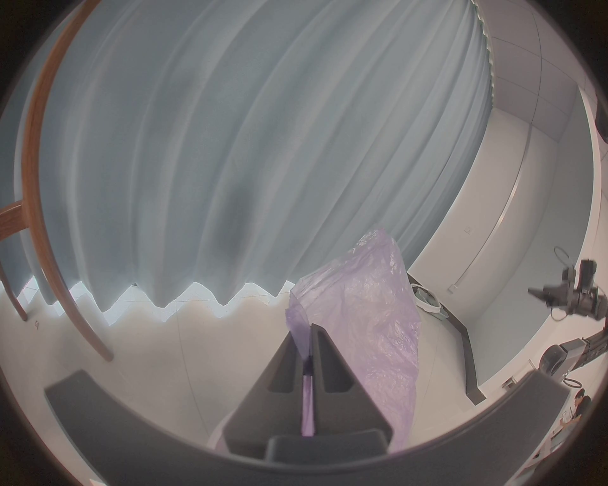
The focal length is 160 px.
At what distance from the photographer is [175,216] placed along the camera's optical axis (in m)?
0.268

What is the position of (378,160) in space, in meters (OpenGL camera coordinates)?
(0.260, 0.289, -0.505)

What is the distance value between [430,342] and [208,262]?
1.363 m

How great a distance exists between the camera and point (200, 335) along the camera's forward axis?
37.4 centimetres

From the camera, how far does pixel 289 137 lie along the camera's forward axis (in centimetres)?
27.3

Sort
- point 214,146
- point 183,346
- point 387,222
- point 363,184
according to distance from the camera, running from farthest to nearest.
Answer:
point 387,222, point 363,184, point 183,346, point 214,146

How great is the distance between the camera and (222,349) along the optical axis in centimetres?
37.4

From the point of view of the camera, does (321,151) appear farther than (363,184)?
No

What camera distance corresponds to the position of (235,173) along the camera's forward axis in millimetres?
307

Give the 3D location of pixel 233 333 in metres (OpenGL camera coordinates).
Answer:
(-0.212, -0.273, -0.438)

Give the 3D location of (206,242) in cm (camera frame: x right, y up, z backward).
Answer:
(-23.6, 0.1, -36.5)

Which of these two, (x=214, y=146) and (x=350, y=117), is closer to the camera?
(x=214, y=146)

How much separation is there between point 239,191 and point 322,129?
0.258 meters

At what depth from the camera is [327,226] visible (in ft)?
1.976

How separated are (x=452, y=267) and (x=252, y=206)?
201.1 centimetres

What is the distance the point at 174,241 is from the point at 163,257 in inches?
1.75

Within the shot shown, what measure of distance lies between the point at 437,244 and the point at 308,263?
1.619 m

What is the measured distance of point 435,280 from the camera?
4.842 feet

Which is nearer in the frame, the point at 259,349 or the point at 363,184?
the point at 259,349

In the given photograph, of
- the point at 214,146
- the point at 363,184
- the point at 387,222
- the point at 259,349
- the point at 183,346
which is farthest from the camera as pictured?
the point at 387,222

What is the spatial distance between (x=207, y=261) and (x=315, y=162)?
1.259 feet

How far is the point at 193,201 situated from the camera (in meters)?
0.286

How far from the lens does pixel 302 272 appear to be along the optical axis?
690mm
